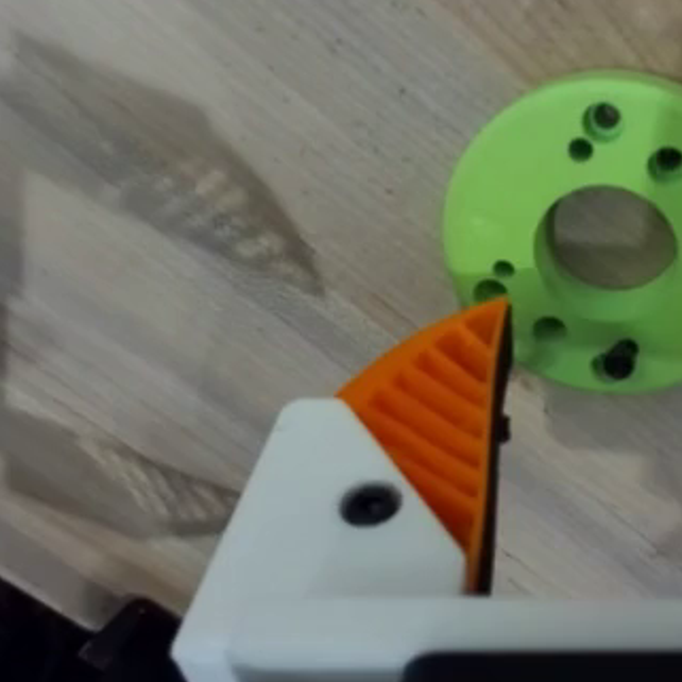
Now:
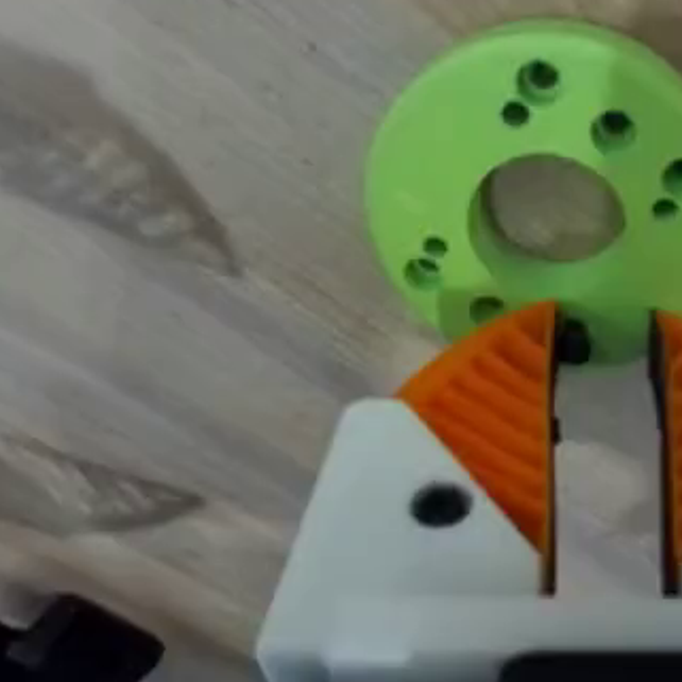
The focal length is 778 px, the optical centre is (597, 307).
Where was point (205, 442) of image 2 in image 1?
hidden
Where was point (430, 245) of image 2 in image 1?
[499, 268]
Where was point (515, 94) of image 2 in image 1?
[580, 132]
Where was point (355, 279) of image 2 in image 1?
[426, 300]
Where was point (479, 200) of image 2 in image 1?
[544, 228]
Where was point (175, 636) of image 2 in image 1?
hidden
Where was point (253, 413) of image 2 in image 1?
hidden
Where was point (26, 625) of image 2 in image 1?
[99, 627]
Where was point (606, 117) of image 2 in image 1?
[661, 154]
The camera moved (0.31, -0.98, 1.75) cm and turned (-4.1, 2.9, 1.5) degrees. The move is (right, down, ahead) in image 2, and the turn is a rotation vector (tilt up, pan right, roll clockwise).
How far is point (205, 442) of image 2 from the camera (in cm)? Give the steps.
Same point in image 1: hidden, so can't triangulate
Depth ≈ 26.7 cm
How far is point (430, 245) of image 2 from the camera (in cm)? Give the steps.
Same point in image 1: (499, 268)
Lens distortion: small
Without the rotation = (499, 268) rotated by (4.1, -2.9, -1.5) degrees = (456, 215)
Parallax in y = 215 − 245 = -30 px
Pixels from centre = 215 − 307 = -92 px
Depth = (focal length × move down − pixels from centre × move ahead) / parallax = (778 × (-0.98) − (-92) × 1.75) / (-30) = (-762.44 − (-161)) / (-30) = -601.44 / (-30) = 20.0 cm
